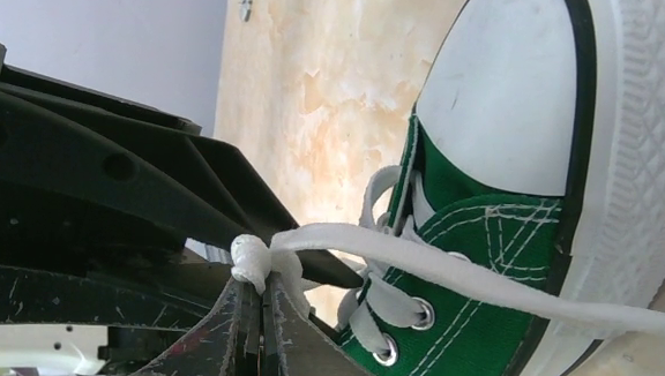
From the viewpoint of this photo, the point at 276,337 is 92 millimetres away.
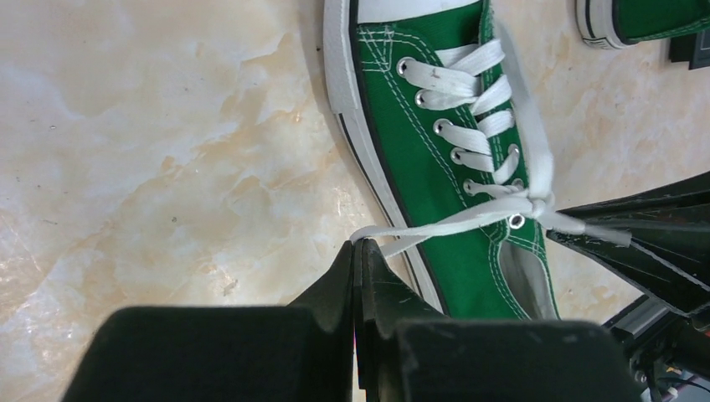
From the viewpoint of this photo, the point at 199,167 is 169 millimetres away.
